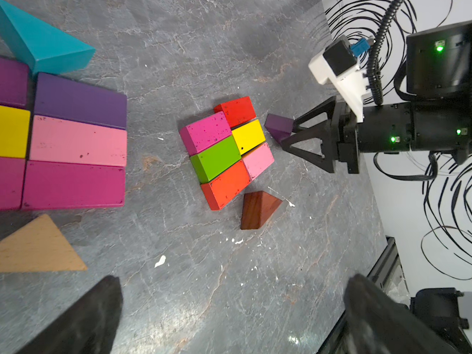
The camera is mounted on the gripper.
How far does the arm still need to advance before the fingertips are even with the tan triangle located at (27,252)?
0.030 m
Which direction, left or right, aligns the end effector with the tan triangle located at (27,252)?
left
